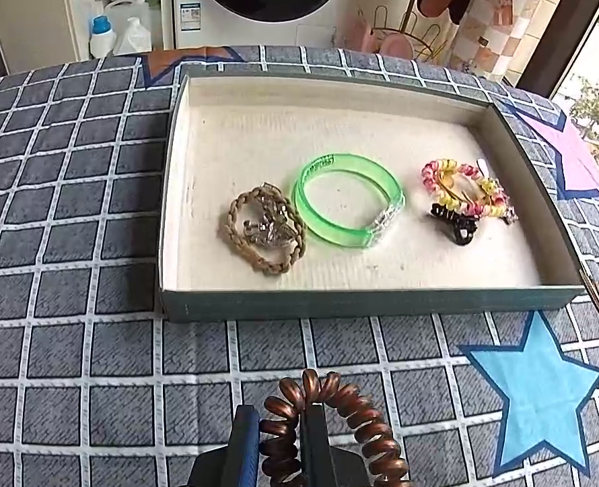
In this photo, of the tray @ (343, 304) and pixel (85, 207), the one closer to the camera is the tray @ (343, 304).
The grey checked cloth @ (40, 389) lies at roughly 19 centimeters from the camera.
Measured from the camera, the farther of pixel (571, 165) and pixel (143, 40) is pixel (143, 40).
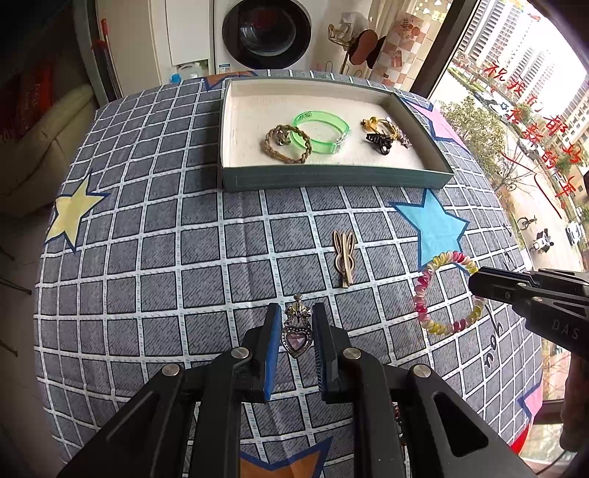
In this photo, of the silver heart pendant @ (294, 336) and the tray @ (331, 178), the one closer to the camera is the silver heart pendant.
The beige rabbit-ear hair clip @ (344, 257) lies at roughly 20 centimeters from the camera.
Measured from the camera, the farther of pixel (191, 315) and pixel (352, 292) is pixel (352, 292).
